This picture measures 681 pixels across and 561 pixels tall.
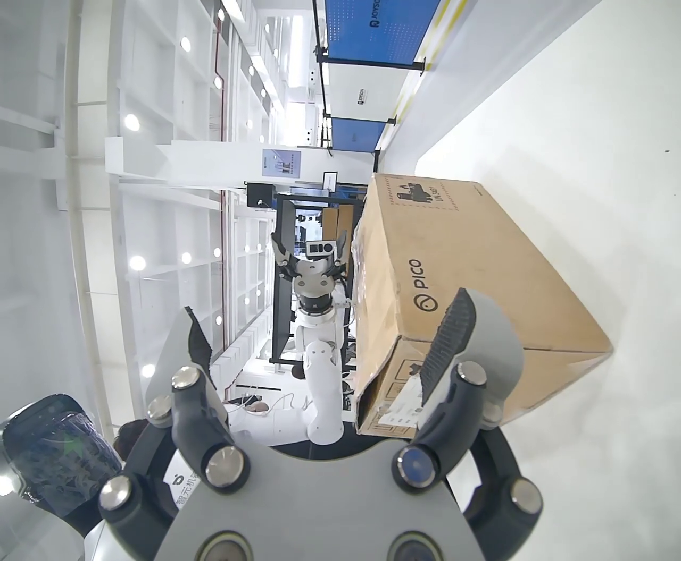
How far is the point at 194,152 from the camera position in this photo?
11.995ft

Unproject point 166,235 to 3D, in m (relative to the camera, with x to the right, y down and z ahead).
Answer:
(-2.828, -0.741, 4.241)

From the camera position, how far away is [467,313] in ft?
0.26

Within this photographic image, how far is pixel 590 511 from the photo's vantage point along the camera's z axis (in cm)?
17.1

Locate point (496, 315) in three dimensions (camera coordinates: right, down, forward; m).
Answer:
(0.050, 0.011, 0.078)

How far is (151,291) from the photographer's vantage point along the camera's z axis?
398.7 cm

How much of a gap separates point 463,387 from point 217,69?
649.6 cm

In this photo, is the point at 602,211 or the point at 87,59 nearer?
the point at 602,211

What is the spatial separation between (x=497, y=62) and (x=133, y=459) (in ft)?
6.01

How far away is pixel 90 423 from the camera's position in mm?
484

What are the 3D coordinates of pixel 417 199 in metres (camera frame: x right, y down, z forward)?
(0.104, -0.100, 0.319)

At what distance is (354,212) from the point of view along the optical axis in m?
1.07

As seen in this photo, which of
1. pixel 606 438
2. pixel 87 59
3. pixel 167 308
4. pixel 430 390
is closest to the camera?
pixel 430 390

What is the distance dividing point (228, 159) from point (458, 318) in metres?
4.35

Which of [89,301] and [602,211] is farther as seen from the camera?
[89,301]

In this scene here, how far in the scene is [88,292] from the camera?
3257mm

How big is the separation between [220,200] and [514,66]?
5.25 m

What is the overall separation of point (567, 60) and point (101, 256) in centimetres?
445.0

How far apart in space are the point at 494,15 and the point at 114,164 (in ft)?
13.27

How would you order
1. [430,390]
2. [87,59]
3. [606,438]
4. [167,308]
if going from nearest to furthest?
[430,390] < [606,438] < [87,59] < [167,308]

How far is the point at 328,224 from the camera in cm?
109.6

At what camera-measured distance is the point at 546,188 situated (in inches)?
9.68
